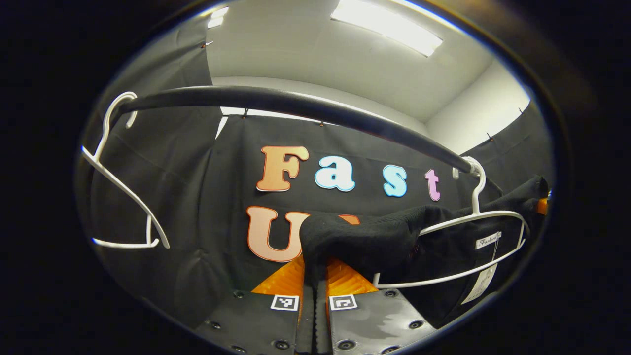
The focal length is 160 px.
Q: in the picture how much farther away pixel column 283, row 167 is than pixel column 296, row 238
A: Pixel column 283, row 167 sits 4.7 inches further back.
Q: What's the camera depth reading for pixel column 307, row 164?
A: It's about 31.3 inches away.
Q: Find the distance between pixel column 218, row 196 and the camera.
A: Its depth is about 25.9 inches.
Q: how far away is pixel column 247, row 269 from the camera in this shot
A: Roughly 23.2 inches.
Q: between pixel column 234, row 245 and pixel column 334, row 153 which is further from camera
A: Pixel column 334, row 153, it's more distant.
